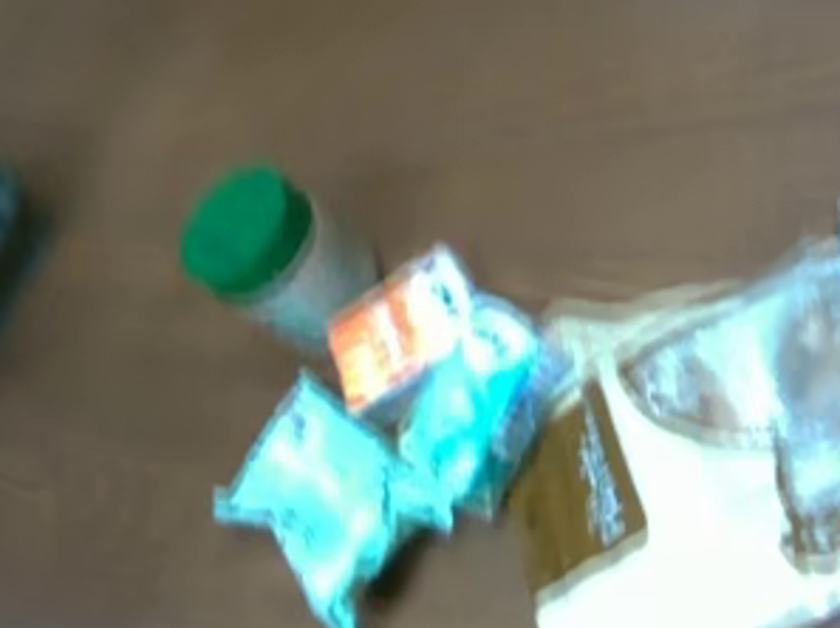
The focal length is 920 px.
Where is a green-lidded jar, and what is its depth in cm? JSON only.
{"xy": [270, 250], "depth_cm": 42.1}
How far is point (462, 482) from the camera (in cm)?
36.6
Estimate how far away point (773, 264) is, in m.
0.371
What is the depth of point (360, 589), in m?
0.400
